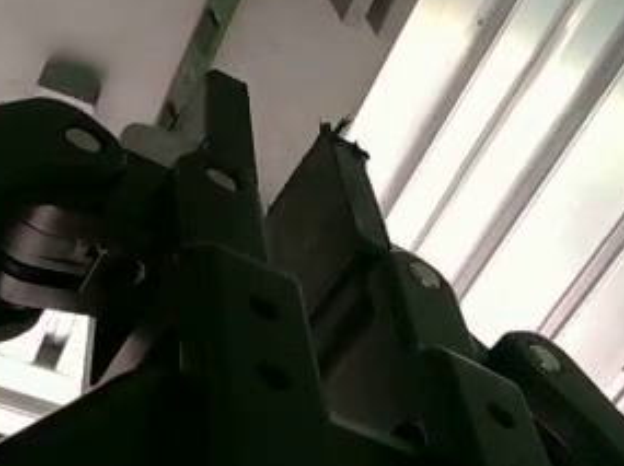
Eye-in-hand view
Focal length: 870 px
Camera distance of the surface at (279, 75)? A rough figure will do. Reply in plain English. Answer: The surface at (279, 75) sits 0.25 meters from the camera.
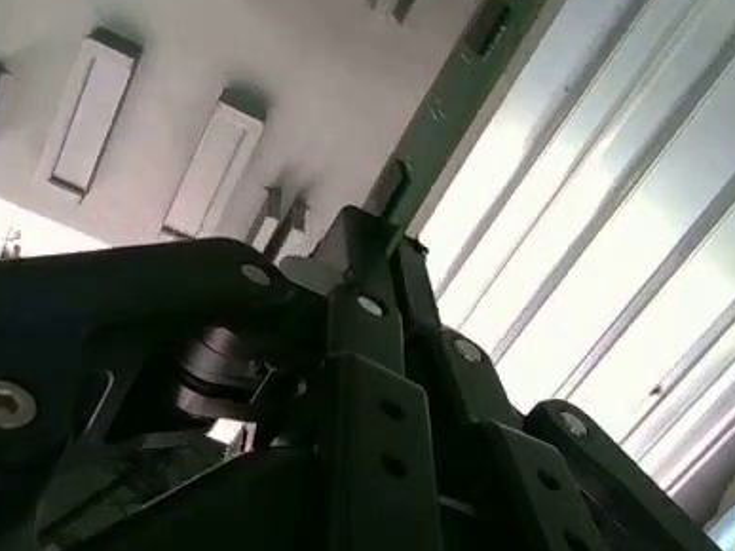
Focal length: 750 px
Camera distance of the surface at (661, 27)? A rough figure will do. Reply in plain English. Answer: The surface at (661, 27) sits 0.27 meters from the camera.
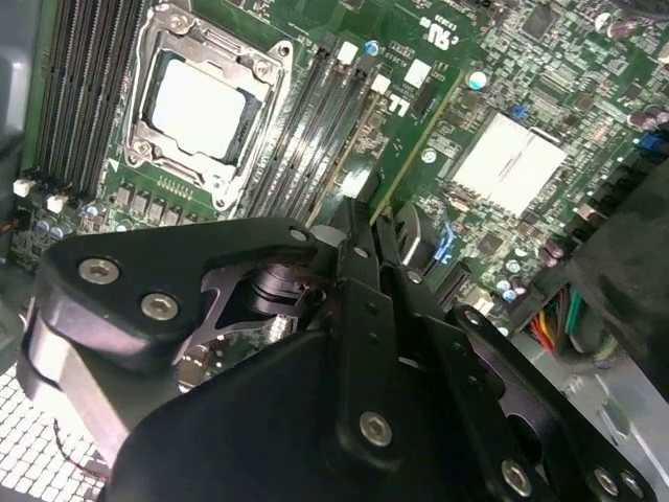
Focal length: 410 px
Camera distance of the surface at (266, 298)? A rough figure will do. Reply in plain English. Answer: The surface at (266, 298) sits 0.11 meters from the camera.
